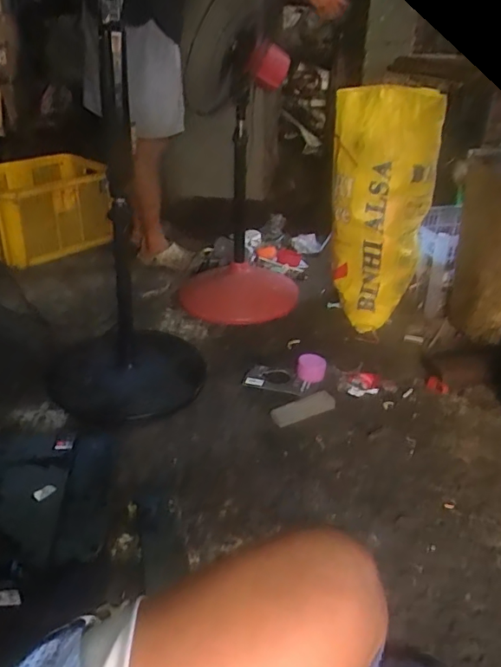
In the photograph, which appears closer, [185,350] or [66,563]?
[66,563]

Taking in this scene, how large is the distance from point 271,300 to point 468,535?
816mm

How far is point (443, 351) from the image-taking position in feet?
4.787

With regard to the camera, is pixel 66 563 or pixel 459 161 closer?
pixel 66 563

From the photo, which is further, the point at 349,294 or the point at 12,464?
the point at 349,294

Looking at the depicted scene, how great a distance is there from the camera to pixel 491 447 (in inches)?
44.71

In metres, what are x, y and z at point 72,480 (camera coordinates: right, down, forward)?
(-0.287, 0.237, 0.839)

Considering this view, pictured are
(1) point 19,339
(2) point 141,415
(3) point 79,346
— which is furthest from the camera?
(1) point 19,339

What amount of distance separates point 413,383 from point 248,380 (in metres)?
0.402

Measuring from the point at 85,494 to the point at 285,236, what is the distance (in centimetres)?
143.4

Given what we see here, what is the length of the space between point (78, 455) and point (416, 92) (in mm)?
1253

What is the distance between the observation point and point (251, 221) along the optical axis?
223.8cm

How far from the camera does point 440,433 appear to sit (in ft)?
3.831

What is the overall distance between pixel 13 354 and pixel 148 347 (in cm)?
43.8

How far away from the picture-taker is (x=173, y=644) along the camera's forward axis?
0.975ft

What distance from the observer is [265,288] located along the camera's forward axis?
62.02 inches

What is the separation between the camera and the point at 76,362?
128.0cm

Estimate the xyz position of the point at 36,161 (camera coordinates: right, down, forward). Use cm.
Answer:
(-88.3, -71.1, 215.2)

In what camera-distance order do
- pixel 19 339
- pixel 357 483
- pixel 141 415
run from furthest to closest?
1. pixel 19 339
2. pixel 141 415
3. pixel 357 483

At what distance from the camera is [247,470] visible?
1.058m

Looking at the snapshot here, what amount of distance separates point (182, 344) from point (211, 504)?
0.490 m

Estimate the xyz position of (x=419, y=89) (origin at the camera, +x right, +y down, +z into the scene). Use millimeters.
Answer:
(457, -661, 1411)

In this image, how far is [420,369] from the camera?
137.9 cm
